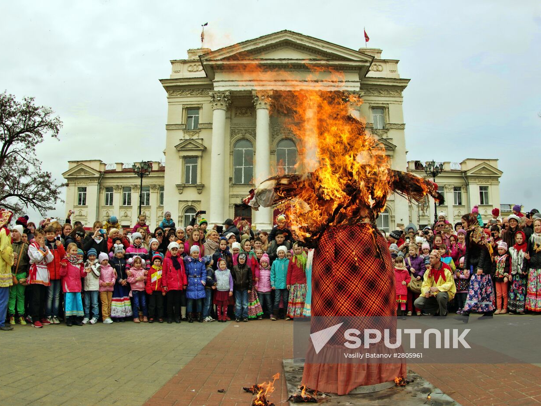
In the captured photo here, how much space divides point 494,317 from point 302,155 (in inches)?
277

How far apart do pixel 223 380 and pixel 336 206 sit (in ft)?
8.06

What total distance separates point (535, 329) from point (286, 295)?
562 cm

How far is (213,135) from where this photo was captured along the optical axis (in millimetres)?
33041

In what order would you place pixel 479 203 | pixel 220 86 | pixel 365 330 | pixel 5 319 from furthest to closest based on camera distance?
pixel 479 203 > pixel 220 86 > pixel 5 319 > pixel 365 330

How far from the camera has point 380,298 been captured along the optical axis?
4454mm

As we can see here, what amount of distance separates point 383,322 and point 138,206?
46.3m

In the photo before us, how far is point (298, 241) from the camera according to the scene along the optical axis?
493cm

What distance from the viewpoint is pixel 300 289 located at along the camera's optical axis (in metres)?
11.0

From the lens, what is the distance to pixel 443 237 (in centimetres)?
1216

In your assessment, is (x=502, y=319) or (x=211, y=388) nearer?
(x=211, y=388)

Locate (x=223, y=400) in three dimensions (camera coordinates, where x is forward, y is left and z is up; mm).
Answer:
(4404, 467, -1981)

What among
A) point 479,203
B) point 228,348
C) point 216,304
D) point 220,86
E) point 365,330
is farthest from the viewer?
point 479,203

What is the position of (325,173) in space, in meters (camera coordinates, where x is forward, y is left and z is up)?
(4.74, -0.59, 0.32)

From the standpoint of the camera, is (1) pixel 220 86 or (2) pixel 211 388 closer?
(2) pixel 211 388

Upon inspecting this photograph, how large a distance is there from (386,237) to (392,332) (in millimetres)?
9394

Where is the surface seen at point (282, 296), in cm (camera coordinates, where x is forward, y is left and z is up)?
(1156, -32, -245)

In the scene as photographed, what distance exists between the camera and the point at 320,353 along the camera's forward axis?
4456mm

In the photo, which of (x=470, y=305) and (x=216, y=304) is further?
(x=216, y=304)

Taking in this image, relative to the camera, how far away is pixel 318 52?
32.5m

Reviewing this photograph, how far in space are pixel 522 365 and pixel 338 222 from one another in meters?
3.22

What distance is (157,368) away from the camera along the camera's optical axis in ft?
18.8

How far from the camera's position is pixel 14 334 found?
7980 millimetres
